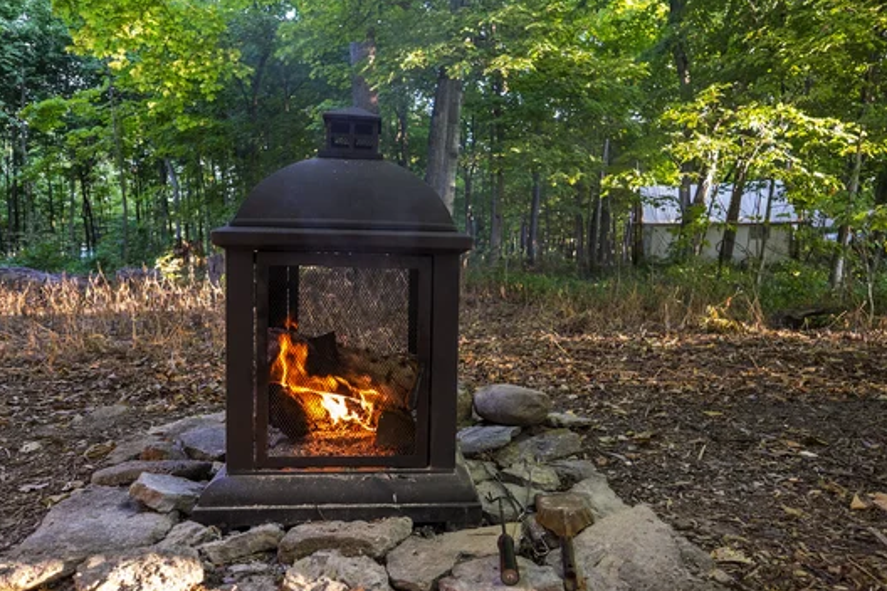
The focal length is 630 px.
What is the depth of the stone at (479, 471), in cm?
275.0
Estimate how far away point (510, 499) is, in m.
2.422
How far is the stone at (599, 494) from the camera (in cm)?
249.4
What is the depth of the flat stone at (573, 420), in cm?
339.6
